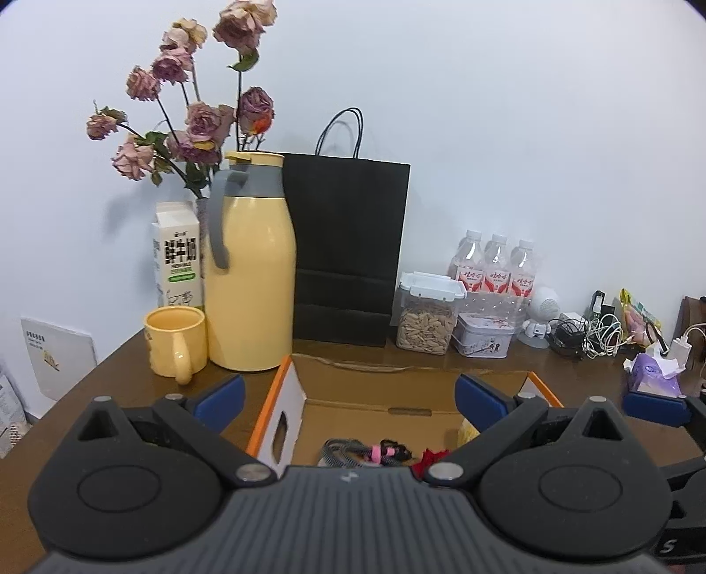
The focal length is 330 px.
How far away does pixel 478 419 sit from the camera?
0.371 ft

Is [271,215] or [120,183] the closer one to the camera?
[271,215]

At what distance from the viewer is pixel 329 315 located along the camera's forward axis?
0.59m

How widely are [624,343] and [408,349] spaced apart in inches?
23.14

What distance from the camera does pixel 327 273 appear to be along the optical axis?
57.4 centimetres

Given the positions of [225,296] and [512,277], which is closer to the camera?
[225,296]

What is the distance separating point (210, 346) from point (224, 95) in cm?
51.9

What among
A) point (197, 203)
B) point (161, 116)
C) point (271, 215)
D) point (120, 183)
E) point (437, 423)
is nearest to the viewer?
point (437, 423)

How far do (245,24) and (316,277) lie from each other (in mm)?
422

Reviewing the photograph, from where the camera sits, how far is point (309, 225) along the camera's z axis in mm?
556

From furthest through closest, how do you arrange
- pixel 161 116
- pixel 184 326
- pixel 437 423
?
1. pixel 161 116
2. pixel 184 326
3. pixel 437 423

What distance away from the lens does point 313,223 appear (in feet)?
1.82

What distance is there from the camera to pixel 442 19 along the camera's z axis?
513mm

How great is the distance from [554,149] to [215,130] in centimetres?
69.5

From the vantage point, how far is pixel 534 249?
0.67 m

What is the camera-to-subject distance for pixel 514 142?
0.60 m

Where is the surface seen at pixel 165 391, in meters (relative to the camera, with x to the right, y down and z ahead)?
(-0.252, 0.130, 0.385)

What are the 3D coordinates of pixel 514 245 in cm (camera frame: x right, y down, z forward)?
(36.3, -11.1, 66.4)

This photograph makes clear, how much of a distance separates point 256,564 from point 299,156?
0.57m

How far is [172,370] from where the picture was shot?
407 millimetres

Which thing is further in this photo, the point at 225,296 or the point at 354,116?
the point at 354,116

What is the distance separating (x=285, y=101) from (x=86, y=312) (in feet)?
2.56

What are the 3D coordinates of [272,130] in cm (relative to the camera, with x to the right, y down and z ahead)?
(-16.1, -33.8, 60.0)
